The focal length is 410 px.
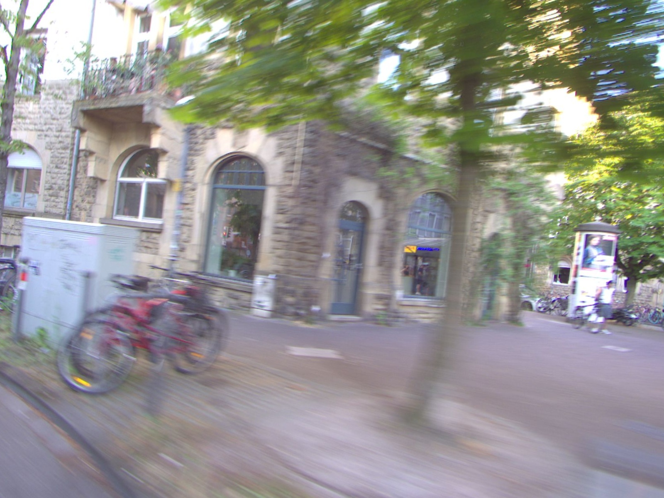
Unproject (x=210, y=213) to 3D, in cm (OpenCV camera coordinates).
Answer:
(-297, -84, 986)

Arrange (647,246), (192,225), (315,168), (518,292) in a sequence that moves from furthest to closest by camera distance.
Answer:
(647,246), (518,292), (192,225), (315,168)

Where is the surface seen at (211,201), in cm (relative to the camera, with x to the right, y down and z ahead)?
(-294, -112, 988)

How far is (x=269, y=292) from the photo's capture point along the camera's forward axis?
334 inches

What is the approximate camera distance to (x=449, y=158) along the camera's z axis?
3549 mm

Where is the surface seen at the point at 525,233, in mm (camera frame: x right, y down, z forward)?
(6069, -445, 13193)

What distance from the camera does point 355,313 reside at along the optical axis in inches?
390

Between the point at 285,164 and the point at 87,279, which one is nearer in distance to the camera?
the point at 87,279

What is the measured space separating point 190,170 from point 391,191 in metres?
4.91

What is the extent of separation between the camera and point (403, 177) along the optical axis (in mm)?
10224

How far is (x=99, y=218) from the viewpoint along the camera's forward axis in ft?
36.8

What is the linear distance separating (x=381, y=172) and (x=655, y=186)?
16.8 ft

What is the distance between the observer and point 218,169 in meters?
9.82

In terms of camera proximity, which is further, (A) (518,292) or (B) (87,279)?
(A) (518,292)

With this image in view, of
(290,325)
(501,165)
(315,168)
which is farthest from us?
(315,168)

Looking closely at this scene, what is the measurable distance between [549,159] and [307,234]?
19.8 feet

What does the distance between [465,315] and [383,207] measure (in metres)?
6.75

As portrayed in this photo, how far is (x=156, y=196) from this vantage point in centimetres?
1464

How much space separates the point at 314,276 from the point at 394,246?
2569 mm

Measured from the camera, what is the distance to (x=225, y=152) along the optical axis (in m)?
9.55

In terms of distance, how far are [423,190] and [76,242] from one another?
824 centimetres

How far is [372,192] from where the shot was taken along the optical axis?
974cm

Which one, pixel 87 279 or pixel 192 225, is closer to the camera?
pixel 87 279
